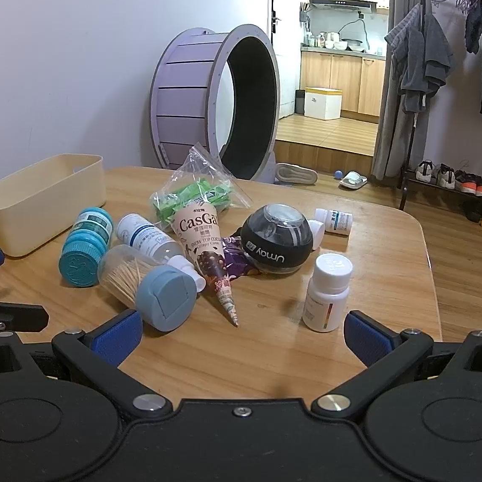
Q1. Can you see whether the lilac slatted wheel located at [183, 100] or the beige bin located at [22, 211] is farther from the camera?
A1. the lilac slatted wheel

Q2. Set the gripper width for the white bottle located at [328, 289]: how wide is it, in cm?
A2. 3.2 centimetres

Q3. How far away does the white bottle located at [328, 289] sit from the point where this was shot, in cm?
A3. 22.6 centimetres

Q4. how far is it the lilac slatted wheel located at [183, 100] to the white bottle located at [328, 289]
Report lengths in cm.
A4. 108.6 centimetres

